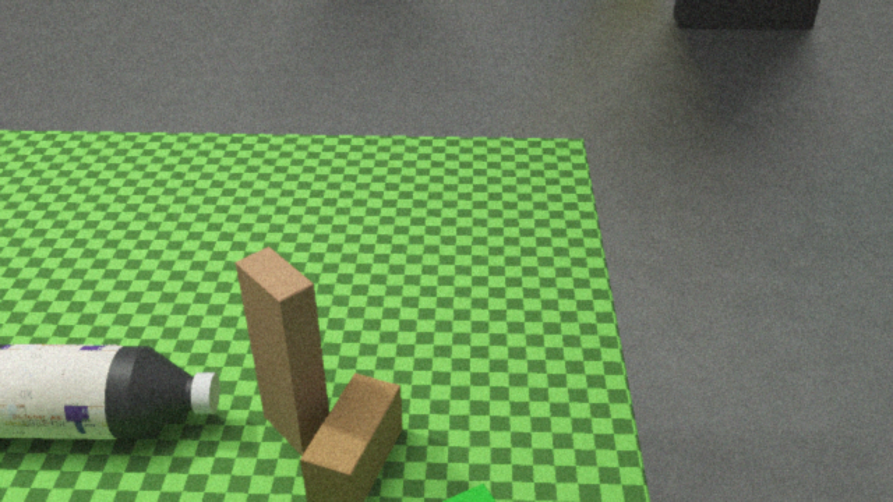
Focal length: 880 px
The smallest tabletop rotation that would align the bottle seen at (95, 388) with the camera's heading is 89 deg.
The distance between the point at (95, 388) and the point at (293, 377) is 15 cm.
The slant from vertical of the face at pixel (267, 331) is 0 deg.
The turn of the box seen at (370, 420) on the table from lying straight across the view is 70 deg.
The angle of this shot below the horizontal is 37 deg.
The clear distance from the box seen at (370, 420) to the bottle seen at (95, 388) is 9 cm.
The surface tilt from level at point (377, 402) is 0 deg.
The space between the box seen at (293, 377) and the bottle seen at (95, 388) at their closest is 3 cm.
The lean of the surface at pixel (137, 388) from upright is 42 deg.
